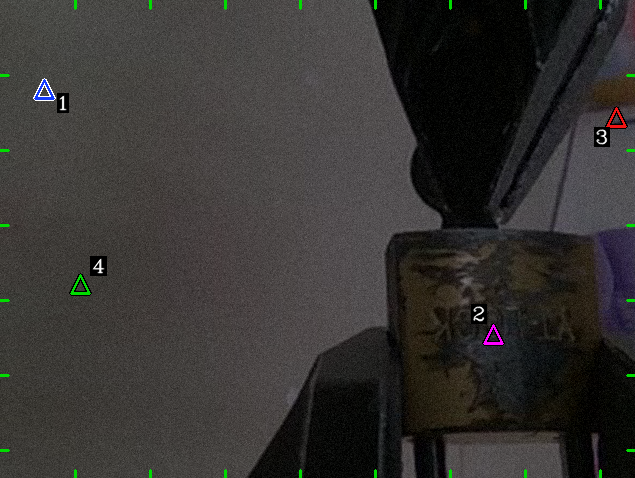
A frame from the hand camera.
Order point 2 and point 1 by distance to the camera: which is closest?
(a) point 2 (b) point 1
(a) point 2
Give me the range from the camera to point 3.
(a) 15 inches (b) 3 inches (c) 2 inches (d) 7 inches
(a) 15 inches
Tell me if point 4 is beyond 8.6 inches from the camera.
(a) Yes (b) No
(b) No
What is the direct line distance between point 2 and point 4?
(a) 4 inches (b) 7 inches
(a) 4 inches
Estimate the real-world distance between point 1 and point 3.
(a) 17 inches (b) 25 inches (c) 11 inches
(c) 11 inches
